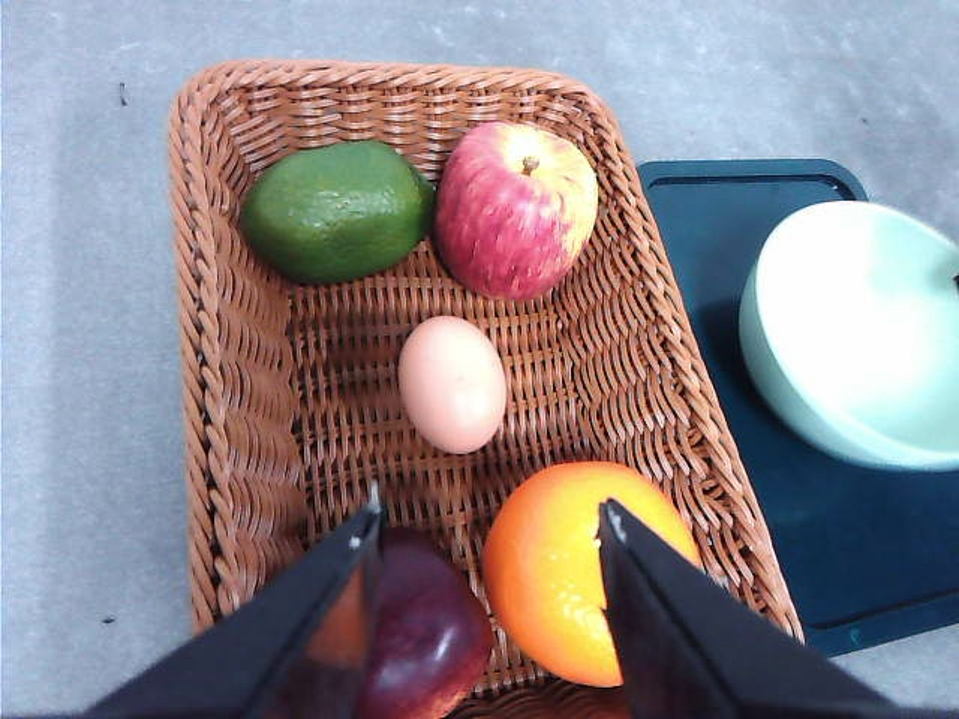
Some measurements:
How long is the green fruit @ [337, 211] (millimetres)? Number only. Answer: 82
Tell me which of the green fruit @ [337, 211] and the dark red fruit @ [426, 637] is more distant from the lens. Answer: green fruit
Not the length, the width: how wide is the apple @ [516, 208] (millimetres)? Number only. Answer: 69
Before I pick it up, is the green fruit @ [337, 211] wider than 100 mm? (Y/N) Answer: N
